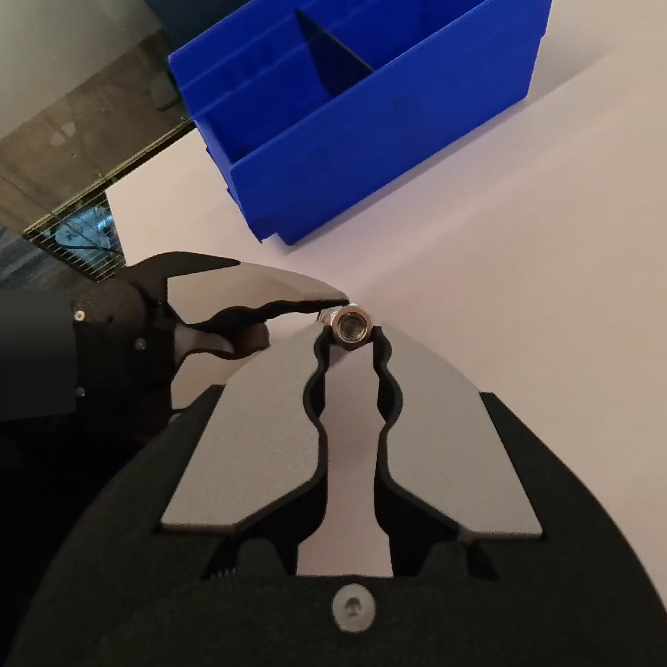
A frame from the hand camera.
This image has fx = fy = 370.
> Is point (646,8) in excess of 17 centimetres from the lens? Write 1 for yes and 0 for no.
1
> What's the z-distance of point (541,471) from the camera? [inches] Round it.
3
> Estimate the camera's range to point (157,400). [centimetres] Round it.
19
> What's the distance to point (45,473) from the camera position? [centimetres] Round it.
23
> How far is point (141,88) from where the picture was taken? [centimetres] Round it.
109
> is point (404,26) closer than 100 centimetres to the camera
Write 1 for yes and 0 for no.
1
